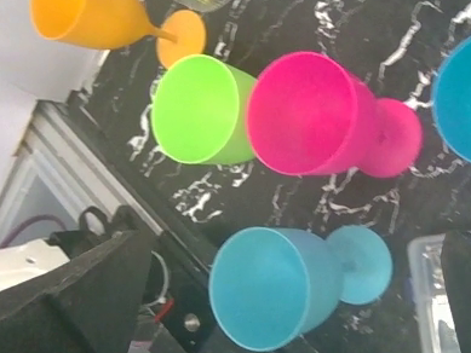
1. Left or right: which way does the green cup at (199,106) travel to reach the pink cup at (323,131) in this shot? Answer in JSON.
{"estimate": "right"}
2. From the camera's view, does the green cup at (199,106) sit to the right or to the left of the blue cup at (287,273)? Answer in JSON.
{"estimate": "left"}
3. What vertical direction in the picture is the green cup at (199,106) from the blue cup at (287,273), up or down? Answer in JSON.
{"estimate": "up"}
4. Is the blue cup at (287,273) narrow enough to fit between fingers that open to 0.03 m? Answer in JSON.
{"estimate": false}
